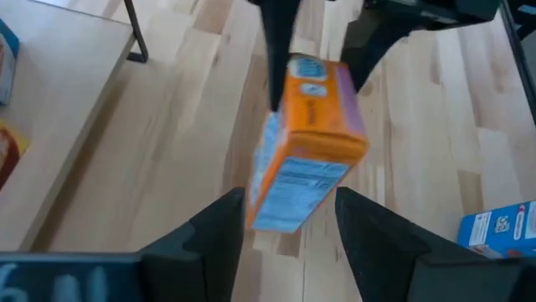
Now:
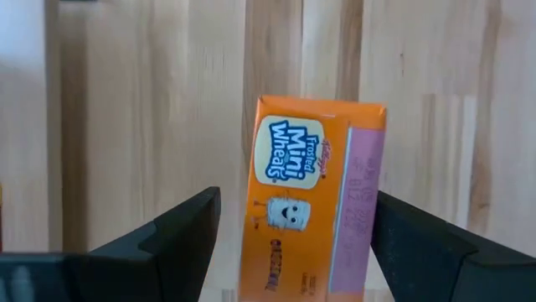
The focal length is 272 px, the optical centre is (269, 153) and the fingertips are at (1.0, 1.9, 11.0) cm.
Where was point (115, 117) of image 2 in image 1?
[130, 130]
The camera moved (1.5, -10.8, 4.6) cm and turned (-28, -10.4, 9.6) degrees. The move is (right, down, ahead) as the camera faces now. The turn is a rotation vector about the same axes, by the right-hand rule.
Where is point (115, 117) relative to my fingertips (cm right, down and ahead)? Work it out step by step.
Match in image 1: (130, 130)
Lens distortion: small
With the camera's turn undone = (130, 130) rotated by (28, 10.4, -9.6) degrees = (159, 10)
Disparity in y = 10 - 117 = -107 px
Pixels from centre = 10 - 153 = -143 px
Depth = (focal length · move down - pixels from centre · move ahead) / disparity = (272 · (-10.8) - (-143) · 4.6) / (-107) = (-2937.6 - (-657.8)) / (-107) = -2279.8 / (-107) = 21.3 cm
Right of the camera = (x - centre x) · depth / focal length = (115 - 269) · 21.3 / 272 = -12.1 cm
Down from the camera = (y - centre y) · depth / focal length = (117 - 153) · 21.3 / 272 = -2.8 cm
Offset = (right, down, depth) - fingertips = (-12.1, -2.8, 21.3) - (1.0, 1.9, 11.0) = (-13.1, -4.7, 10.3) cm
Would the fingertips close on that exact spot? no
